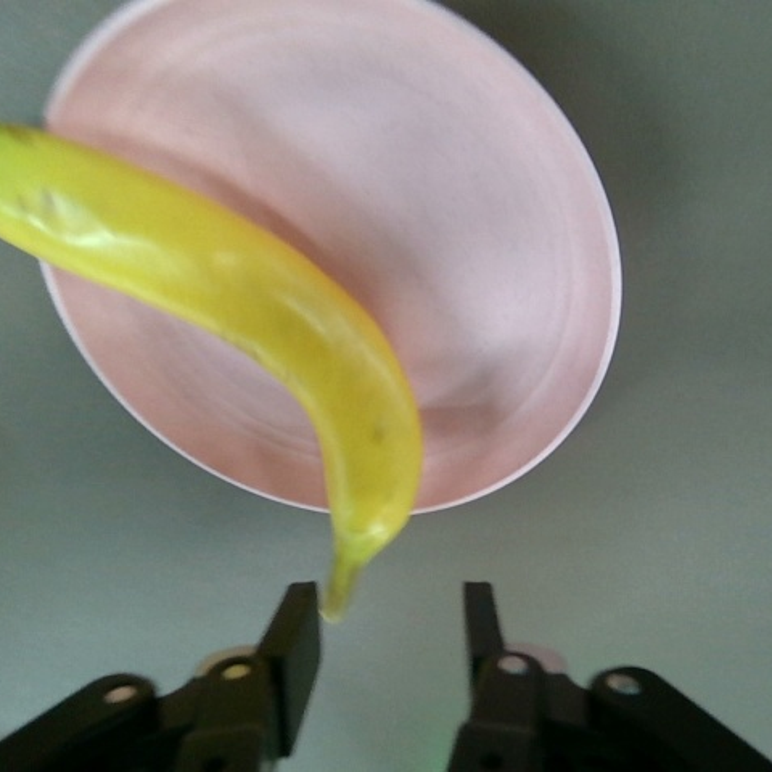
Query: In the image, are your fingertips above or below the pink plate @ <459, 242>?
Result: Below.
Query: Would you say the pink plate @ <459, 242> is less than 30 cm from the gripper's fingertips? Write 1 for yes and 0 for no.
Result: 1
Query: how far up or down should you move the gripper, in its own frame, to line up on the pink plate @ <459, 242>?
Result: Up by 10.3 cm.
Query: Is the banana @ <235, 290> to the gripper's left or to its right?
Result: Left.
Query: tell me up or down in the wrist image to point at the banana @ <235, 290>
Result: Up.
